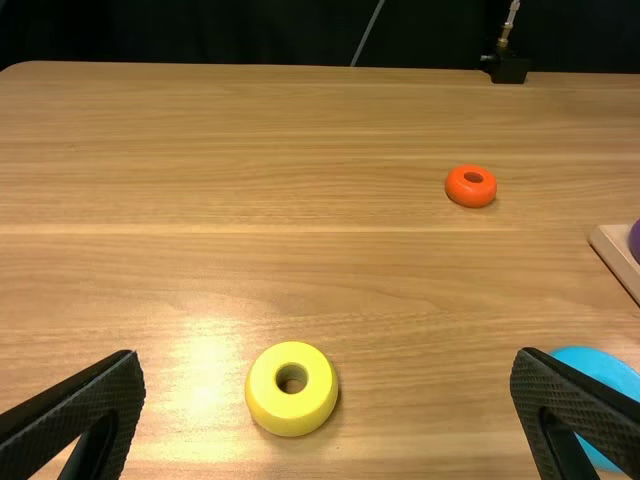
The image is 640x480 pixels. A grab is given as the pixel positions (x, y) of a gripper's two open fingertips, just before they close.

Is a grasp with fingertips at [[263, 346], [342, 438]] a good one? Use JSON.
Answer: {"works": true}

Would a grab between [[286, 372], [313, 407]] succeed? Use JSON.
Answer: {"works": false, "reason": "too_narrow"}

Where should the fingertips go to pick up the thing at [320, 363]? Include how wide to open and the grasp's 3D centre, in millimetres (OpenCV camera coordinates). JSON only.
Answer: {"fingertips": [[226, 401], [356, 390]], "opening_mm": 69, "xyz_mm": [-16, 84, 207]}

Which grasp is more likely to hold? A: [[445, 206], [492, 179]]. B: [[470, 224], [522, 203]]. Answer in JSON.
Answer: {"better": "A", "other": "misses"}

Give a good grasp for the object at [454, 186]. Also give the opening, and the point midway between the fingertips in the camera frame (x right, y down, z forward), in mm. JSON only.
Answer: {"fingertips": [[433, 181], [505, 202]], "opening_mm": 64, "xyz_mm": [129, -41, 346]}

